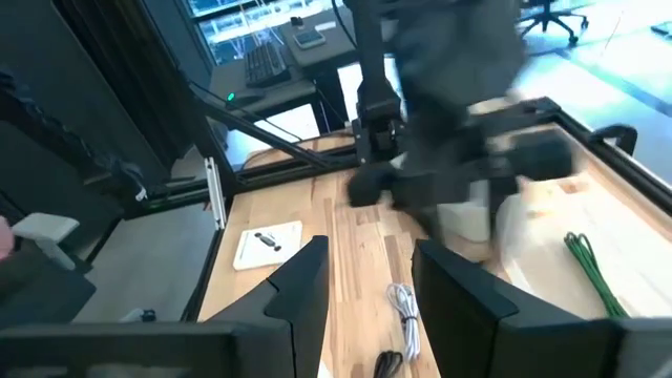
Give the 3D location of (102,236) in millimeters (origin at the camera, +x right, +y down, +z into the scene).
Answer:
(-1671, 321, 2355)

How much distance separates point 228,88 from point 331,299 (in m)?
0.90

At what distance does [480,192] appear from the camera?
0.31 metres

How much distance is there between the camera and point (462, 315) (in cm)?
7.0

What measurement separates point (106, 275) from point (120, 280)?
0.15m

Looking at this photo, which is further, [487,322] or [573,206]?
[573,206]

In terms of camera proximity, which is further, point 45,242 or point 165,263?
point 165,263

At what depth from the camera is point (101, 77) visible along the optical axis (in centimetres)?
231.4

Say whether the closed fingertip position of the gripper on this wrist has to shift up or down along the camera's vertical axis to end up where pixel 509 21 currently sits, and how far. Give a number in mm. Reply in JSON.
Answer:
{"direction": "up", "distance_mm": 129}

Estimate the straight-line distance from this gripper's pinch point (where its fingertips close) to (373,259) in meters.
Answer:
0.45

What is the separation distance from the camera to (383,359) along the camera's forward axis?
0.42 m

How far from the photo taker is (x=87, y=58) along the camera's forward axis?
2216mm

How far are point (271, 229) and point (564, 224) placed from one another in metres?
0.50

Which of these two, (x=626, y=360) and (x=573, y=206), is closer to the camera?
(x=626, y=360)

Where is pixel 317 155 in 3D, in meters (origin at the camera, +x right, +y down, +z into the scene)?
(-0.053, -0.079, 0.774)

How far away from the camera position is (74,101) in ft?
6.87

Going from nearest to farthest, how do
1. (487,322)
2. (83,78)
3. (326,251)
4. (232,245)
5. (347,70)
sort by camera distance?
1. (487,322)
2. (326,251)
3. (232,245)
4. (347,70)
5. (83,78)

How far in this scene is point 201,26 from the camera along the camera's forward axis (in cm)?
361.3

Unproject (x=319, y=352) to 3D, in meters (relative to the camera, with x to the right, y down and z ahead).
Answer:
(-0.005, 0.041, 0.086)

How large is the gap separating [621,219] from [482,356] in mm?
581

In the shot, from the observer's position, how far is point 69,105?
6.763ft

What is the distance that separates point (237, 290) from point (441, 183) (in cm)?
41.4

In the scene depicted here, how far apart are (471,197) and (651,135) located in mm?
2314

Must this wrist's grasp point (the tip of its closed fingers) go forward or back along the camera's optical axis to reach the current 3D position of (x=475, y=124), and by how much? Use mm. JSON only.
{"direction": "forward", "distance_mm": 169}

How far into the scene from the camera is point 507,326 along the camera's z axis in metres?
0.06

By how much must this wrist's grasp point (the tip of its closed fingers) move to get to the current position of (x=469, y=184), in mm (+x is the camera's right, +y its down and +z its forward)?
(105, -24, 195)

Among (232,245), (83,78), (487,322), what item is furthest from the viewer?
(83,78)
